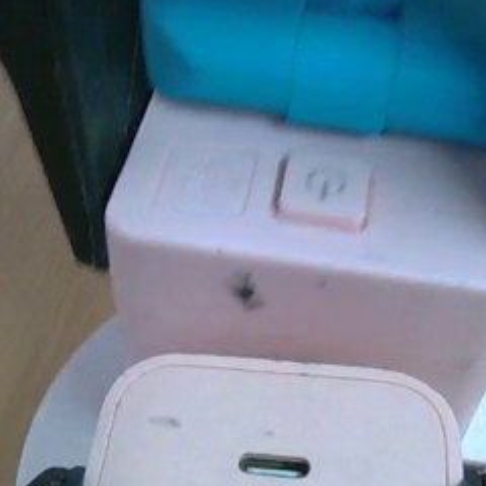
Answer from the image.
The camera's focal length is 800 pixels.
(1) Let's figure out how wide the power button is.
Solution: 1.2 cm
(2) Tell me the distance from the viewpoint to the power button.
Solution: 11.1 cm
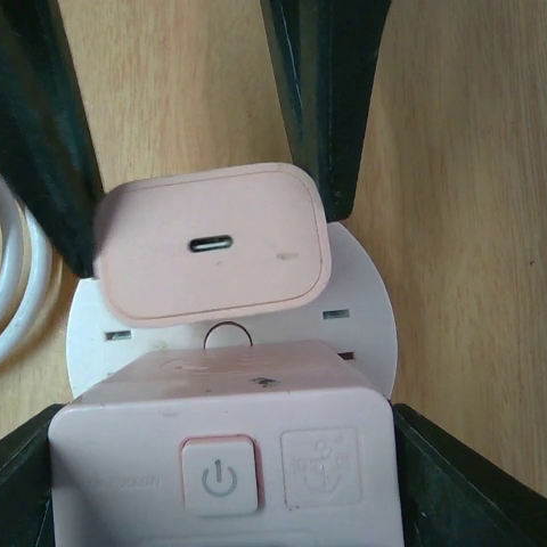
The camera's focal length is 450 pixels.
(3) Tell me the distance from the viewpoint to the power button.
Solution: 7.3 cm
